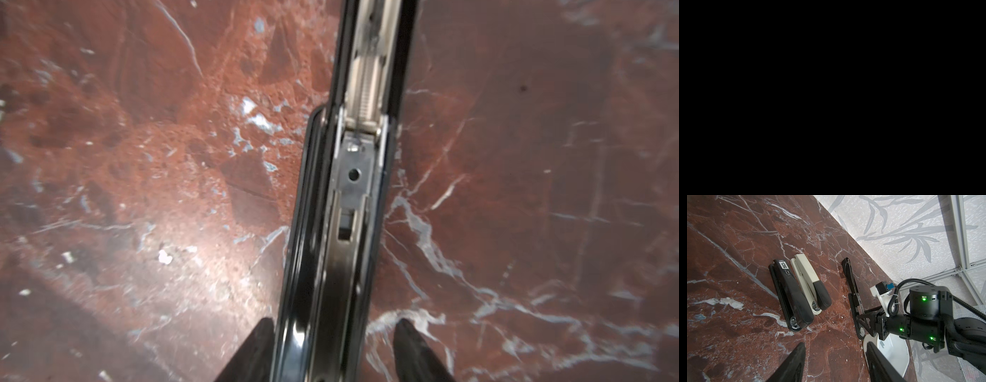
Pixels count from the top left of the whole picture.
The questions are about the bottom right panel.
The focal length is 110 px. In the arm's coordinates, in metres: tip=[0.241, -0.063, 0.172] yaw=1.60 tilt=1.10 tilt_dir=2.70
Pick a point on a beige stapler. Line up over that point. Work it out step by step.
Beige stapler: at (804, 276)
Going straight down, the gripper lands at: (778, 345)
Offset right in the image ~ 0.011 m
Offset up in the image ~ 0.126 m
Image right, in the arm's axes = (cos(yaw), sin(yaw)) = (cos(1.60), sin(1.60)) = (-0.029, 1.000)
Image up, in the arm's axes = (-sin(yaw), cos(yaw)) = (-1.000, -0.029)
Move = offset right * image right + offset up * image up = 0.011 * (-0.029, 1.000) + 0.126 * (-1.000, -0.029) = (-0.126, 0.007) m
New position = tip + move = (0.241, -0.063) + (-0.126, 0.007) = (0.115, -0.056) m
Length of the move = sqrt((-0.126)**2 + 0.007**2) = 0.126 m
Lined up before moving (within 0.02 m)? 0.126 >= 0.02, so no
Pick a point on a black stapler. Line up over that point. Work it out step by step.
Black stapler: at (790, 295)
Going straight down, the gripper lands at: (778, 345)
Offset right in the image ~ -0.010 m, after correcting for the viewing angle (in raw pixels, the point is right of the landing spot)
Offset up in the image ~ 0.081 m
Image right, in the arm's axes = (cos(yaw), sin(yaw)) = (cos(1.60), sin(1.60)) = (-0.029, 1.000)
Image up, in the arm's axes = (-sin(yaw), cos(yaw)) = (-1.000, -0.029)
Move = offset right * image right + offset up * image up = -0.010 * (-0.029, 1.000) + 0.081 * (-1.000, -0.029) = (-0.081, -0.012) m
New position = tip + move = (0.241, -0.063) + (-0.081, -0.012) = (0.160, -0.075) m
Length of the move = sqrt((-0.081)**2 + (-0.012)**2) = 0.082 m
Lined up before moving (within 0.02 m)? 0.082 >= 0.02, so no
